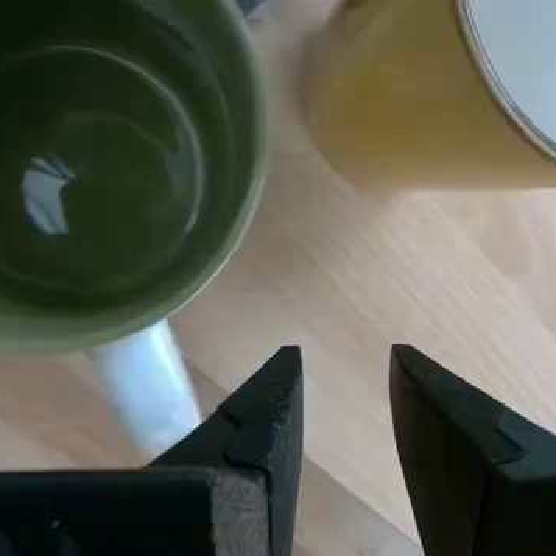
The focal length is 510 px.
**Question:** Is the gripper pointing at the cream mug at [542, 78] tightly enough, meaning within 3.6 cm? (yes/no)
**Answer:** No

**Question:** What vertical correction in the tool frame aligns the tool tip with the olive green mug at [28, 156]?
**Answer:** Go 35 mm up.

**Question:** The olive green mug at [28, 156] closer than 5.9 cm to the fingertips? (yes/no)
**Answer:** No

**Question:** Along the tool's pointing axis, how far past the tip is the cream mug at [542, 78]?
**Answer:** It's 13 mm.

